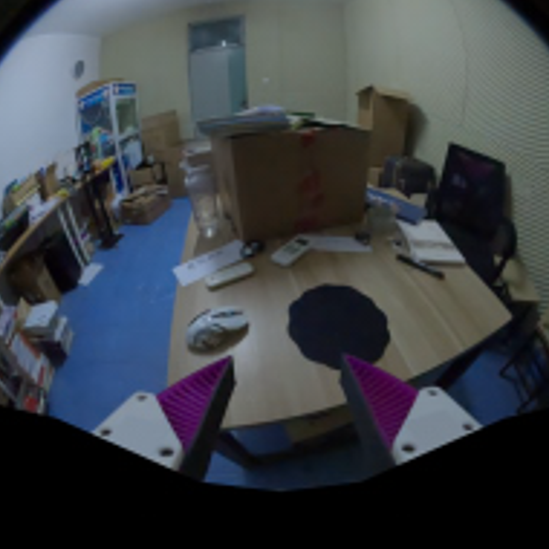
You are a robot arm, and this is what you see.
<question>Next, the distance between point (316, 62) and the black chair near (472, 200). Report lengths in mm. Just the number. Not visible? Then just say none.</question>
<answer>3148</answer>
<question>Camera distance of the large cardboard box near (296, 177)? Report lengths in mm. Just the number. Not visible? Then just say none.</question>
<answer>638</answer>
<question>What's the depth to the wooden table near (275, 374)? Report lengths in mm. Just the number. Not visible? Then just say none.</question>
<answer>406</answer>
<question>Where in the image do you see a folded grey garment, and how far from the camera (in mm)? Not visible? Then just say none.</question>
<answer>none</answer>
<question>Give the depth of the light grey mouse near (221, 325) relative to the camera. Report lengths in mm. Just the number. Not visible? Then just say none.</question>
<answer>458</answer>
